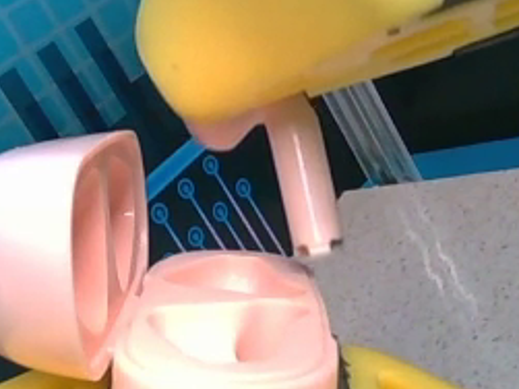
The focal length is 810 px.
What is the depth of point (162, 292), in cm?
8.1
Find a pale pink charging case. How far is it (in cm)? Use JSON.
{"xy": [218, 340], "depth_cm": 7.3}
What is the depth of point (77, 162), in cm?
7.4
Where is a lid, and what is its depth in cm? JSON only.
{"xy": [46, 220], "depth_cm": 6.8}
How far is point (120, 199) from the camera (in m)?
0.087
